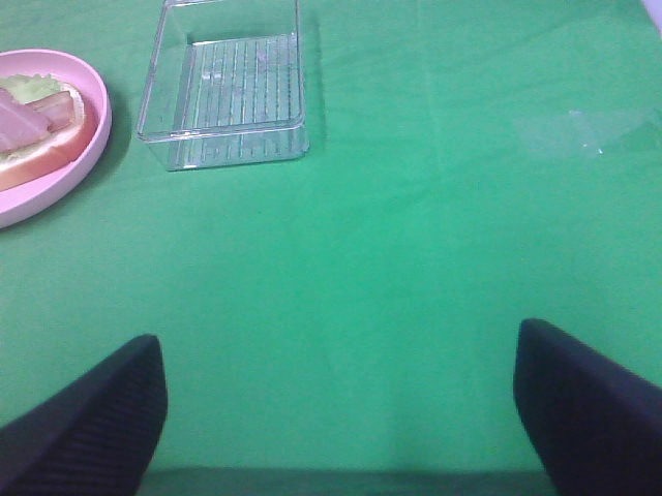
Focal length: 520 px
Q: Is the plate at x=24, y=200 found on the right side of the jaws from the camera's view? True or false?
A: false
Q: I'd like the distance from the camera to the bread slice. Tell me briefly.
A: The camera is 434 mm from the bread slice.
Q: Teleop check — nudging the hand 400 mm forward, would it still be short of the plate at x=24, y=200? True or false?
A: false
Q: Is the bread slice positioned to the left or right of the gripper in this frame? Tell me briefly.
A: My answer: left.
